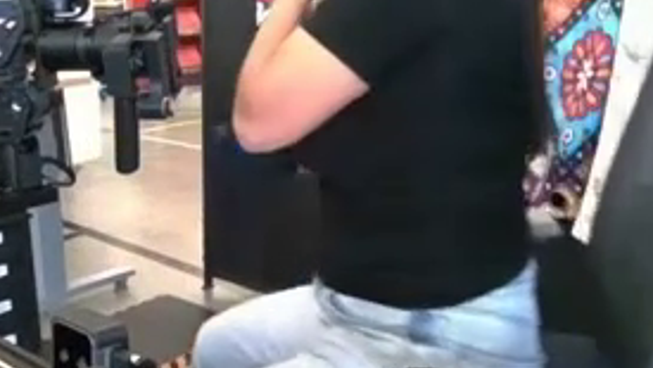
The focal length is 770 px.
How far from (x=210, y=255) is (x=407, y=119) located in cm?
225.3

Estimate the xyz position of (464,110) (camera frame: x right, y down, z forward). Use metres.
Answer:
(0.131, -0.071, 0.813)

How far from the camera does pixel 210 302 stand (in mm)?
2861

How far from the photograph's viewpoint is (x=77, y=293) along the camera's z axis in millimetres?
2812

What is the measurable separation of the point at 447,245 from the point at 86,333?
0.480m

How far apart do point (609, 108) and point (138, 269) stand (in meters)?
1.993

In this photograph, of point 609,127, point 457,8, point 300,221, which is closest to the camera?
point 457,8

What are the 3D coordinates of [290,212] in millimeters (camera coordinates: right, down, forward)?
(-132, 101, 2667)

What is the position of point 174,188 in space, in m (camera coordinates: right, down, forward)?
(-0.862, 0.026, 4.277)

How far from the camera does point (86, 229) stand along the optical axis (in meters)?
3.633

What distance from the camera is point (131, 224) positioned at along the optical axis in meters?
3.697

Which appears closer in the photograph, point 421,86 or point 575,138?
point 421,86

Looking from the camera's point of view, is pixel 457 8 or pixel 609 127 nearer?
pixel 457 8

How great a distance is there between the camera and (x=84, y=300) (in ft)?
9.258

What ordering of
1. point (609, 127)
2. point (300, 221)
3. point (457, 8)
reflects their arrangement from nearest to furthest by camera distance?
point (457, 8) < point (609, 127) < point (300, 221)

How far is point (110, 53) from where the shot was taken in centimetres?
84.1

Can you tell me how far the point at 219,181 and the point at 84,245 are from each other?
3.170 ft

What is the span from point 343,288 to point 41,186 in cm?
38.1

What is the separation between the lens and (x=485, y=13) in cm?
80.2

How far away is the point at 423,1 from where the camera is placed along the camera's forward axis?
2.586 ft

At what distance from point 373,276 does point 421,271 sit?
2.05 inches

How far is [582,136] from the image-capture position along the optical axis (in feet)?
6.702

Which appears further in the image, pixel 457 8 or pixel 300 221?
pixel 300 221
